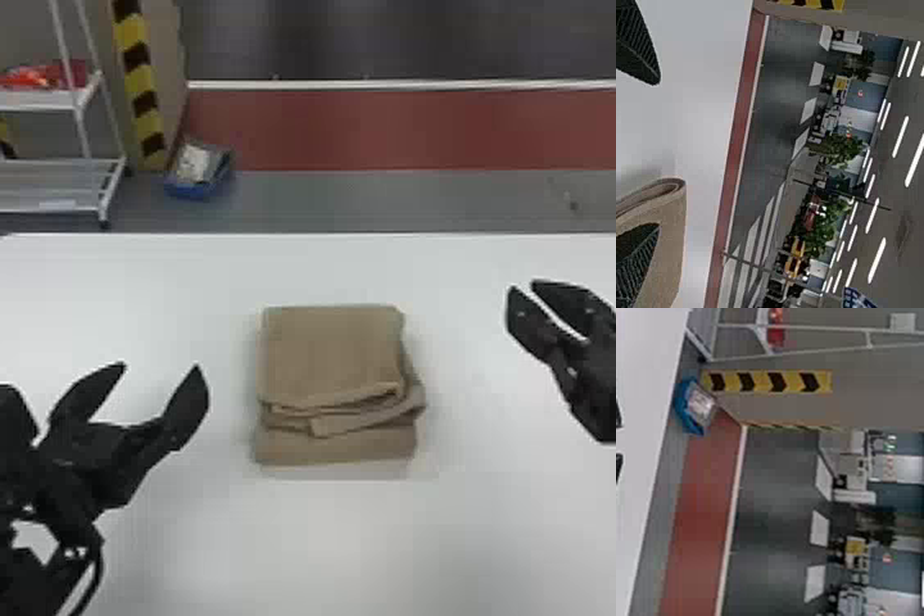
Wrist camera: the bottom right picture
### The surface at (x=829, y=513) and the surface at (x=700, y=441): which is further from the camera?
The surface at (x=829, y=513)

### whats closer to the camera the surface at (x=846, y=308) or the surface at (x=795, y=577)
The surface at (x=846, y=308)

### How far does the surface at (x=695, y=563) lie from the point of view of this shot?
2.64 m

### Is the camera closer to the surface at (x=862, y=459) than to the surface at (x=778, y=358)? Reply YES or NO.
NO

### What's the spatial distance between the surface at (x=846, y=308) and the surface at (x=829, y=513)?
6.49 m

